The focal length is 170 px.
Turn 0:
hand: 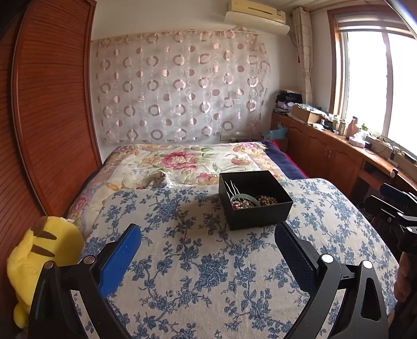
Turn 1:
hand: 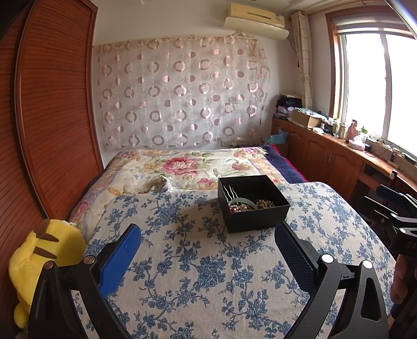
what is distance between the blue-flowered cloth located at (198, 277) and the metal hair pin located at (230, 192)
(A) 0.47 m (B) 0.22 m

B

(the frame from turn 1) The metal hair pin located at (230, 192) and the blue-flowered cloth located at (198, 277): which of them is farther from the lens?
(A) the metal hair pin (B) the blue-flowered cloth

A

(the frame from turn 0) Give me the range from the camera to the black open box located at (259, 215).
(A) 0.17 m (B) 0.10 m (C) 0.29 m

C

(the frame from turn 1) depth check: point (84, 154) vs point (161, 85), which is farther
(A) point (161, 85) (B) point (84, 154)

A

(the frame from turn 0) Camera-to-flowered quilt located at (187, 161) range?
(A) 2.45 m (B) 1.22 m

B

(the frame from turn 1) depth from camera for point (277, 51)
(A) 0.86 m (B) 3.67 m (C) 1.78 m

C

